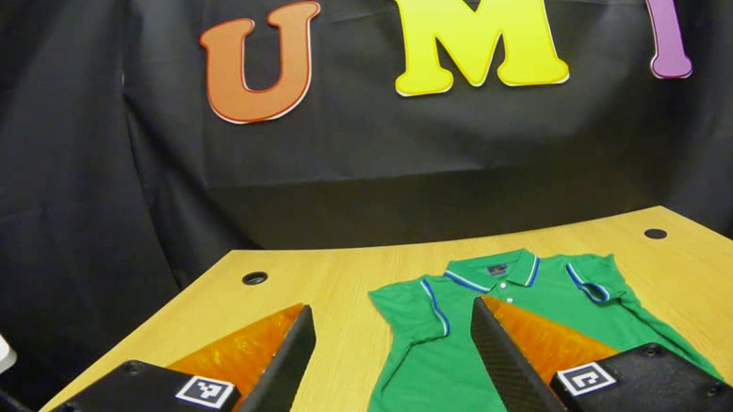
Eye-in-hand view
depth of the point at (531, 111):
48.7 cm
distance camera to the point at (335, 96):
56.8 cm
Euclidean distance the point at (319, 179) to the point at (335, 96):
19.6 cm
